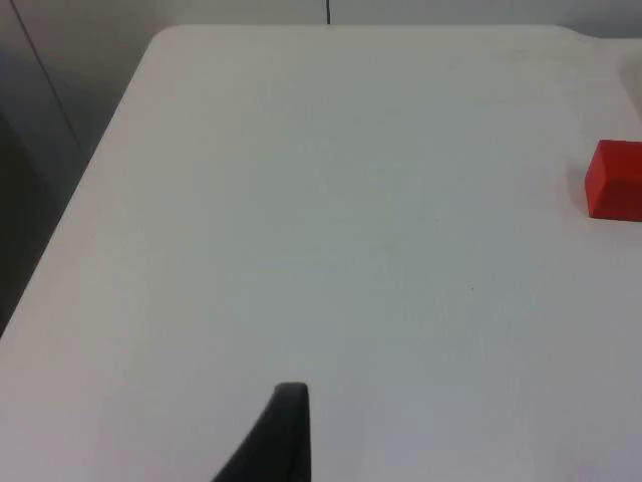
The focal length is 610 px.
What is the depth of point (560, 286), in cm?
49.4
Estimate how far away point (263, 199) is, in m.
0.573
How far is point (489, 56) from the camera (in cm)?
71.4
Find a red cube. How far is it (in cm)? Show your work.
Position in the image: (613, 181)
Endpoints: (613, 141), (613, 219)
Span in pixels = 219 - 141 = 78 px
Actual span: about 6.6 cm
Depth = focal length * actual span / span in pixels = 610 * 6.6 / 78 = 51.6 cm
